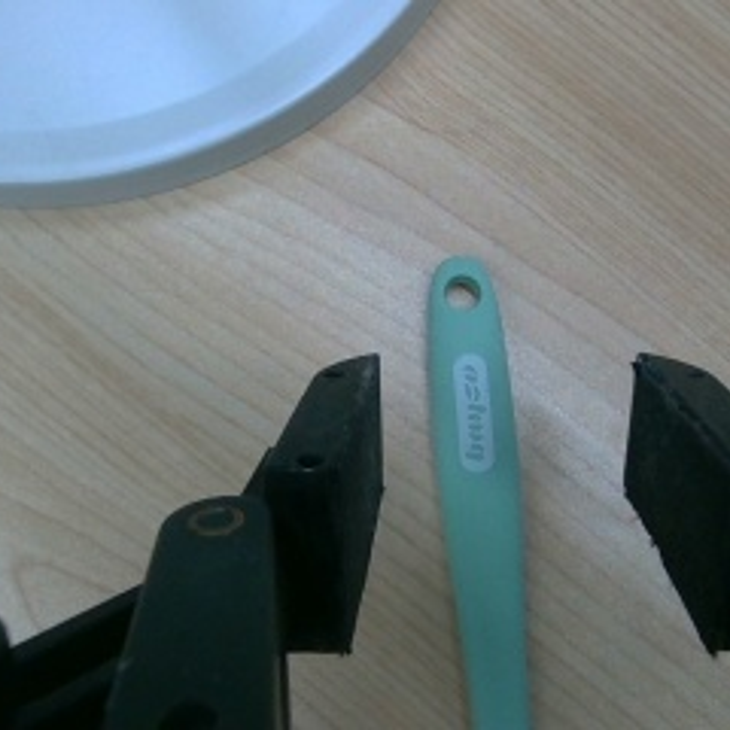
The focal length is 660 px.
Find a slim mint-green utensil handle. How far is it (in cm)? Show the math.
Position in the image: (472, 421)
Endpoints: (442, 498), (518, 490)
Span in the image = √((518 − 442)² + (498 − 490)²) = 76 px
Physical span ≈ 1.6 cm
Depth = focal length × physical span / span in the image = 660 × 1.6 / 76 = 13.9 cm
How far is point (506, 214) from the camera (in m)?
0.153
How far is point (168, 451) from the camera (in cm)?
14.2
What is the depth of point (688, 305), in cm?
15.2
